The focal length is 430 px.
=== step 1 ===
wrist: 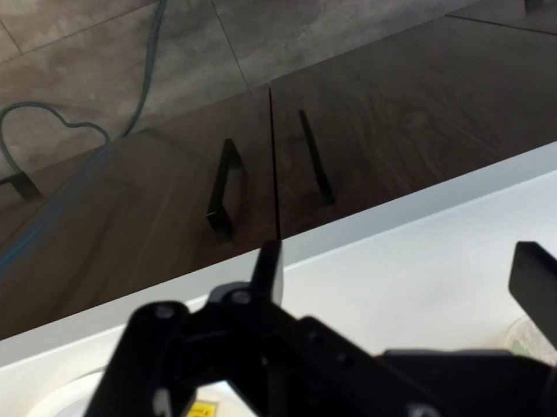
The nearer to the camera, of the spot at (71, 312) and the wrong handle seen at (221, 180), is the spot at (71, 312).
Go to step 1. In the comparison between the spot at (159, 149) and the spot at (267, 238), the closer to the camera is the spot at (267, 238).
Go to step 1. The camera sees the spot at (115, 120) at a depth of 44.1 inches.
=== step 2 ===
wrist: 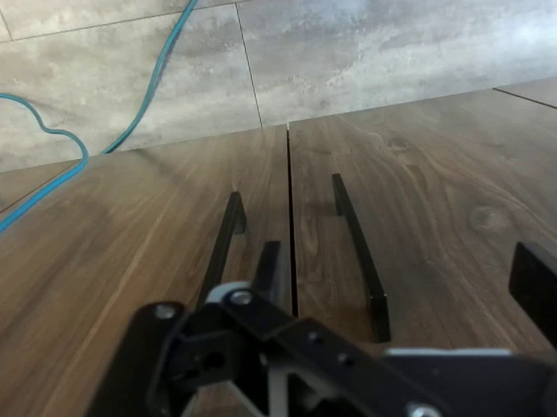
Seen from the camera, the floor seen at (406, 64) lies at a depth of 35.7 inches.
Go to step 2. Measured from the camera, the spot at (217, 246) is 14.0 inches away.
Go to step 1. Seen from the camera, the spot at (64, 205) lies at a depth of 29.7 inches.
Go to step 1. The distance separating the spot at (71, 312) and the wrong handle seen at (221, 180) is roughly 7.6 inches.
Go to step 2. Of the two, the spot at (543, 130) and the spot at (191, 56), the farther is the spot at (191, 56).
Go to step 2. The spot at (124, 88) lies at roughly 36.9 inches from the camera.
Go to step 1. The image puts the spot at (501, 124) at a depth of 15.4 inches.
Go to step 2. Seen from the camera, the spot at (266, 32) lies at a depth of 34.9 inches.
